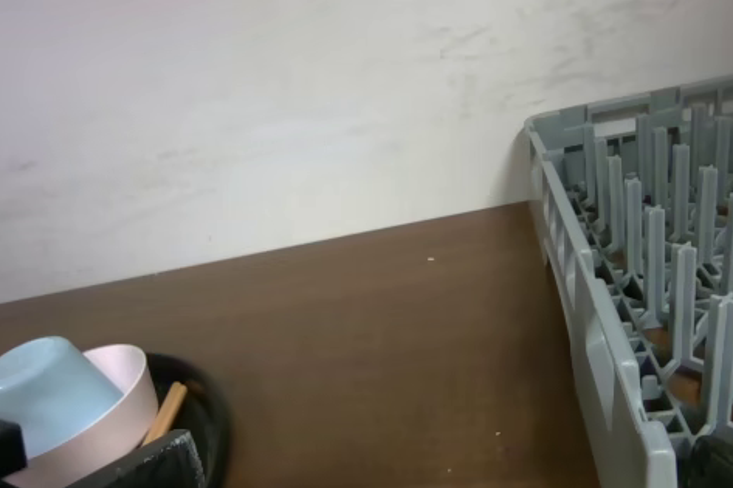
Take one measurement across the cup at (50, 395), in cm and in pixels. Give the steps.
Physical span ≈ 7.2 cm
Edge pixels: (11, 350), (80, 430)
Span in pixels = √((80 - 11)² + (430 - 350)²) = 106 px
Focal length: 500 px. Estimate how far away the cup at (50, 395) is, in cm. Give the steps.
Depth = focal length × physical span / span in pixels = 500 × 7.2 / 106 = 34.0 cm
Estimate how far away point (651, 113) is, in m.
0.543
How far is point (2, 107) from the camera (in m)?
0.576
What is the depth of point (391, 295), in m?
0.490
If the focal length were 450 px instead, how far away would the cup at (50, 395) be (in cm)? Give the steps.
Depth = focal length × physical span / span in pixels = 450 × 7.2 / 106 = 30.6 cm
